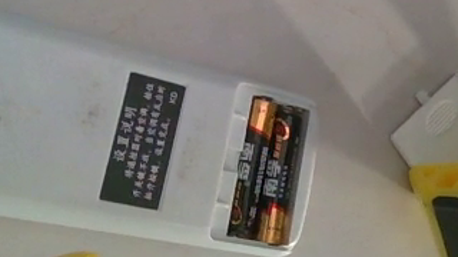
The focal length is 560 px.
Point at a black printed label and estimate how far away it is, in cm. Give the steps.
Location: (152, 103)
Edges: (128, 204), (158, 79)
Size in the image = √((158 − 128)² + (204 − 79)²) = 129 px
Physical size ≈ 3.7 cm
Distance = focal length × physical size ÷ size in the image = 560 × 3.7 ÷ 129 = 16.1 cm
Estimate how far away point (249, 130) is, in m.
0.180
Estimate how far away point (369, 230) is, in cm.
21.2
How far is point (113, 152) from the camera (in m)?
0.157
